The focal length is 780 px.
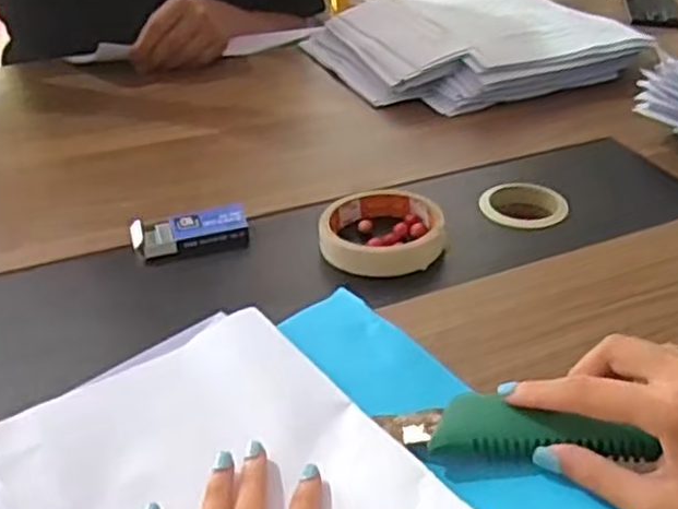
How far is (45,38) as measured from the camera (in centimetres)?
114.0

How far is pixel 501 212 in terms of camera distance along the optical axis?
0.607 metres

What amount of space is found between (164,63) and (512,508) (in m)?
0.657

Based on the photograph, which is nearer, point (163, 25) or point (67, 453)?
point (67, 453)

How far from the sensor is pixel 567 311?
1.660 ft

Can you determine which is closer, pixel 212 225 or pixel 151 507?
pixel 151 507

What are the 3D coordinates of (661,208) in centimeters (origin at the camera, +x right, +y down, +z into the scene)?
(27.0, -3.9, 62.5)

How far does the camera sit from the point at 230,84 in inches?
33.53

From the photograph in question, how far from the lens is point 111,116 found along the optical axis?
0.790 m

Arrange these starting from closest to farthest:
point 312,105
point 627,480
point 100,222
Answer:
point 627,480, point 100,222, point 312,105

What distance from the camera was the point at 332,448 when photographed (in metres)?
0.379

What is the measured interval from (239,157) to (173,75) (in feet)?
0.634

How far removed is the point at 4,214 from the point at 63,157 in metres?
0.101

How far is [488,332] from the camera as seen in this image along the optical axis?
48.0 cm

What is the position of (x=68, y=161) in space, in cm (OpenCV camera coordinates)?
(-22.9, -8.0, 70.0)

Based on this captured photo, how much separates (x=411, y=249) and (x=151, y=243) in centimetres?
18.3

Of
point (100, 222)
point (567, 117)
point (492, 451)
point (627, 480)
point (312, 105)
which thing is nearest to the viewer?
point (627, 480)

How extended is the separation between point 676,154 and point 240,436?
475mm

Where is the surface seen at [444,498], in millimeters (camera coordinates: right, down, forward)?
(47, 108, 345)

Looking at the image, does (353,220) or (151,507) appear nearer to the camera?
(151,507)

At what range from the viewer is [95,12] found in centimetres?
114.2

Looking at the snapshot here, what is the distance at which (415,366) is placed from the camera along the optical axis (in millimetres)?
411

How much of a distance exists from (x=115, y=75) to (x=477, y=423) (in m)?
0.630
